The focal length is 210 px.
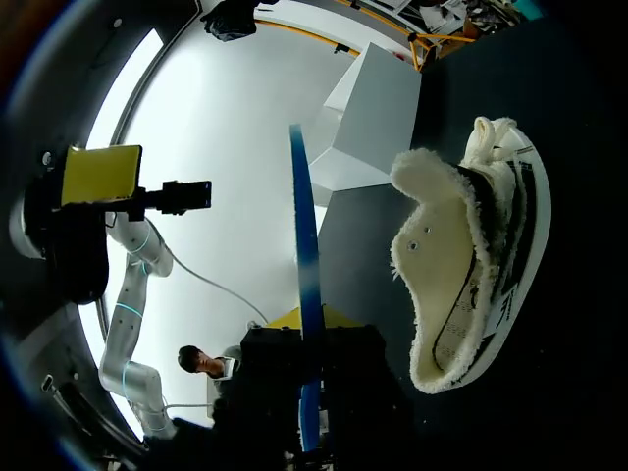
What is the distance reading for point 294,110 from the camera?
54.98 inches

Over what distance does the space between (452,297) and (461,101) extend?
0.287 metres

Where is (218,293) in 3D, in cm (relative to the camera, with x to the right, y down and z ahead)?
(-77.8, 48.1, 148.5)

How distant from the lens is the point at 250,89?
4.229 feet

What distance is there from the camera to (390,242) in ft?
1.073

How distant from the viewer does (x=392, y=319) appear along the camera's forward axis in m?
0.262

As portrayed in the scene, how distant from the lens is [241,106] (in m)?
1.310

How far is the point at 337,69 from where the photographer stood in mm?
1352

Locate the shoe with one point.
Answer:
[476, 259]

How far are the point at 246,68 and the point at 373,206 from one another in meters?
1.696

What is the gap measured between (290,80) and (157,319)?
236.0 cm

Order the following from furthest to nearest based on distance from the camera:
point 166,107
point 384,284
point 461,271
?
point 166,107 → point 384,284 → point 461,271

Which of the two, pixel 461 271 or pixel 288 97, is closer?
pixel 461 271

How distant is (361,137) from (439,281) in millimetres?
255

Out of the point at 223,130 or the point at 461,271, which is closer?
the point at 461,271

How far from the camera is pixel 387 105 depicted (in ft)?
1.014

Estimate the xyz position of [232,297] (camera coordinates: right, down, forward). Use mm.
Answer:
(-669, 514, 1518)

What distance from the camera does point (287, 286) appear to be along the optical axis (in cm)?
164.1
